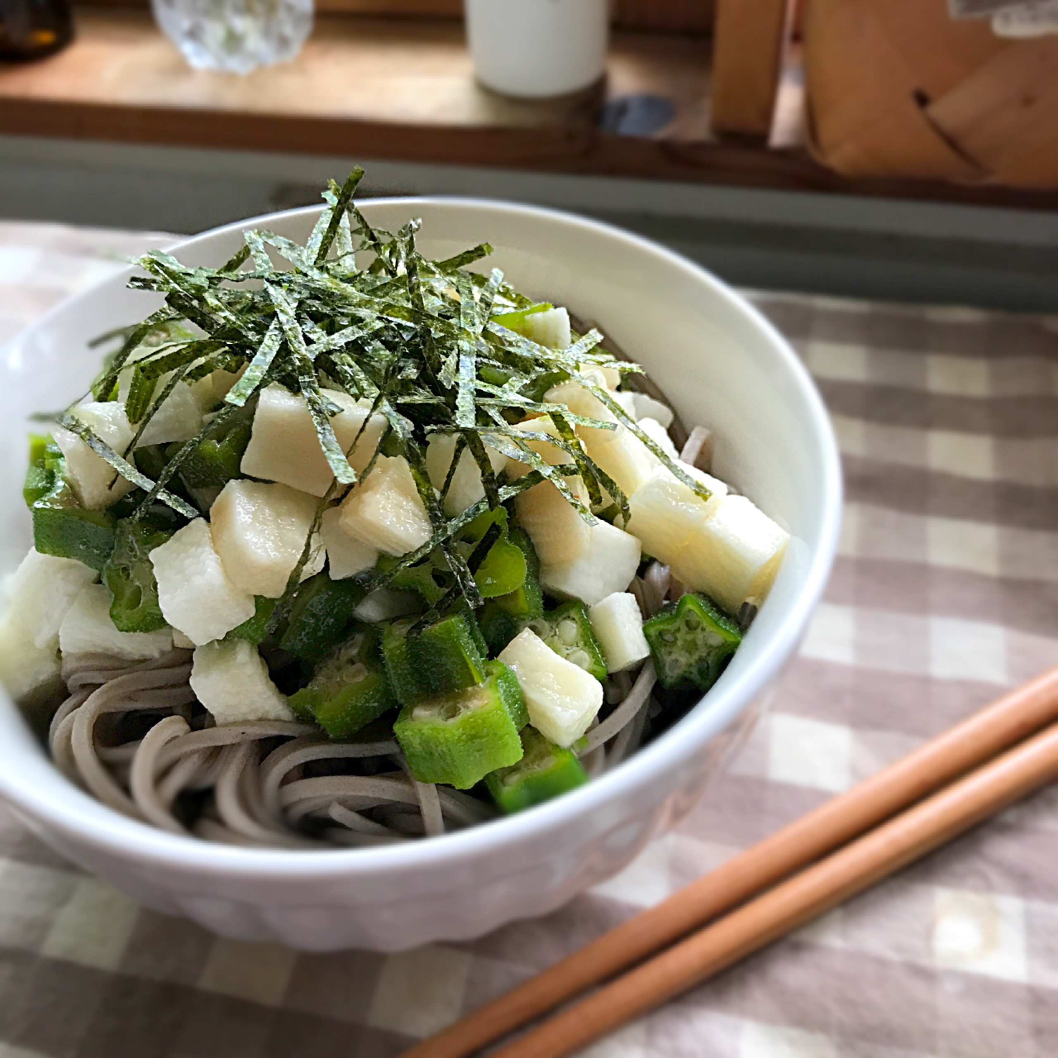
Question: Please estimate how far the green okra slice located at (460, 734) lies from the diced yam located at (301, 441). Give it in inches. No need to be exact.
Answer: 2 in

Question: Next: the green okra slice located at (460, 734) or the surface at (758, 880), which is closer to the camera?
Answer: The green okra slice located at (460, 734)

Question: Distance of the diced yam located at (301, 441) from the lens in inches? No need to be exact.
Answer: 11 in

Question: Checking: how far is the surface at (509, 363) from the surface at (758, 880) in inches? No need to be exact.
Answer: 5 in

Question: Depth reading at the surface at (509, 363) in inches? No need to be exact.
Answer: 12 in

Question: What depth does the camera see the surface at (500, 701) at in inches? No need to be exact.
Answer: 11 in

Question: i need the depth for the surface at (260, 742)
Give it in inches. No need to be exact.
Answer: 11 in

